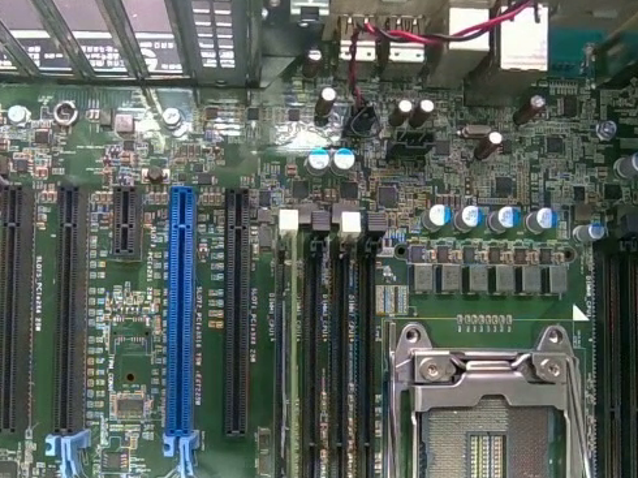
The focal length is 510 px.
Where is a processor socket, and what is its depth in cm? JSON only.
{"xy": [487, 447], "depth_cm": 19.5}
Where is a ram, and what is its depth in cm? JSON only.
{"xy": [292, 390], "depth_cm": 19.5}
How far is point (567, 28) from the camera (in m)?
0.187
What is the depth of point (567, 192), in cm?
20.2
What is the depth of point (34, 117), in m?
0.197
